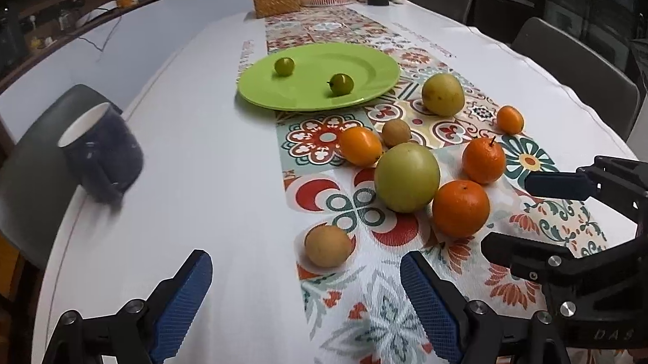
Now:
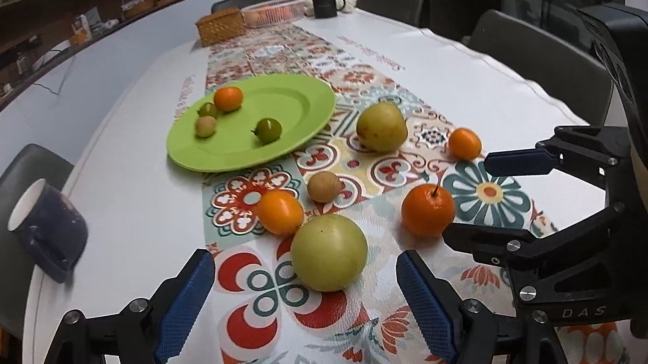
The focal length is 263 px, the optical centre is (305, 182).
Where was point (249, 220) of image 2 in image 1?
[326, 153]
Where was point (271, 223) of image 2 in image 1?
[352, 153]
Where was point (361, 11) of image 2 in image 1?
[411, 3]
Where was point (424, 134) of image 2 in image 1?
[475, 109]
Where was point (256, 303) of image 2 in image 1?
[335, 221]
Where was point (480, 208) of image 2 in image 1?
[522, 171]
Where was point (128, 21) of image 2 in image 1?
out of view
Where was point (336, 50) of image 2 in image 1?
[392, 33]
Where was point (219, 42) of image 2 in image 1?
[274, 15]
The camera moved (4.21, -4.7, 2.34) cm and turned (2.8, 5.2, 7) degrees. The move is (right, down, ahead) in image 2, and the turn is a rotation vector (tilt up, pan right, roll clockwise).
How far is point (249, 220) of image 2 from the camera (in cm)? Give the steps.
Match in image 1: (326, 153)
Lens distortion: small
With the camera's turn undone = (326, 153) rotated by (-2.8, -5.2, -7) degrees = (299, 165)
Disparity in y = 165 − 220 = -55 px
Pixels from centre = 165 − 182 = -17 px
Depth = (focal length × move down − pixels from centre × move ahead) / disparity = (263 × (-4.7) − (-17) × 2.34) / (-55) = (-1236.1 − (-39.78)) / (-55) = -1196.32 / (-55) = 21.8 cm
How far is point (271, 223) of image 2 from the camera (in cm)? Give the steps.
Match in image 1: (352, 153)
Lens distortion: small
With the camera's turn undone = (352, 153) rotated by (-2.8, -5.2, -7) degrees = (325, 162)
Disparity in y = 162 − 223 = -61 px
Pixels from centre = 162 − 182 = -20 px
Depth = (focal length × move down − pixels from centre × move ahead) / disparity = (263 × (-4.7) − (-20) × 2.34) / (-61) = (-1236.1 − (-46.8)) / (-61) = -1189.3 / (-61) = 19.5 cm
